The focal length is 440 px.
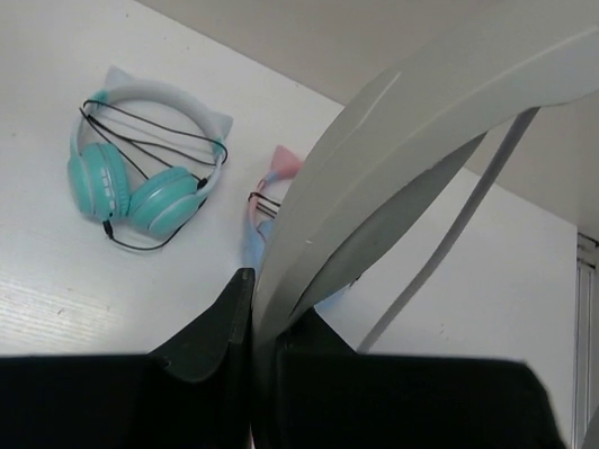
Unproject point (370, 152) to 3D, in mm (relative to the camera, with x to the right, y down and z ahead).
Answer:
(12, -12, 75)

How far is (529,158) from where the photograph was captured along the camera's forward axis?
71.6 cm

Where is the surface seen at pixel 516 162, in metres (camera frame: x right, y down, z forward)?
(0.357, -0.102, 0.735)

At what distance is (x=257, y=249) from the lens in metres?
0.523

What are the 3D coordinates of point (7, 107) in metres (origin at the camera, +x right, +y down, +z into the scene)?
(-0.344, -0.138, 0.509)

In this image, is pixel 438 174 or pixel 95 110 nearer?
pixel 438 174

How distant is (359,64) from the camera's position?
622mm

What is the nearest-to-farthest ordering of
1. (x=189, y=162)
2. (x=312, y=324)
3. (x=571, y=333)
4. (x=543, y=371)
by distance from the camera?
(x=312, y=324)
(x=189, y=162)
(x=543, y=371)
(x=571, y=333)

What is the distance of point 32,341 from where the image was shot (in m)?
0.461

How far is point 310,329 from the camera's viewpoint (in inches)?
3.65

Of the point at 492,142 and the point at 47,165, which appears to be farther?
the point at 492,142

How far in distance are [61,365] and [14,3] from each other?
0.675 metres

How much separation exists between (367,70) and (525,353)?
1.735 feet

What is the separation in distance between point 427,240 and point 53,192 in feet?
1.767

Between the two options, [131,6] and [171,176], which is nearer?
[171,176]

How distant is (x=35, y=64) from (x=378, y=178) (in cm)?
60.2

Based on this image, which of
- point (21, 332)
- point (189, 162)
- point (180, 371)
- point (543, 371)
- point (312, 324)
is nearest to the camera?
point (180, 371)

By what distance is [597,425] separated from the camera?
0.525 ft

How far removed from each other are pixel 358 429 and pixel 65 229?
54.6cm

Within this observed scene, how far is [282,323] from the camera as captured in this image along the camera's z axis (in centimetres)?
9.2

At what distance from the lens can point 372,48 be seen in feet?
1.937

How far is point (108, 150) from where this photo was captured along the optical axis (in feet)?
1.566

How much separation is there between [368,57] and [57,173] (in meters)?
0.425
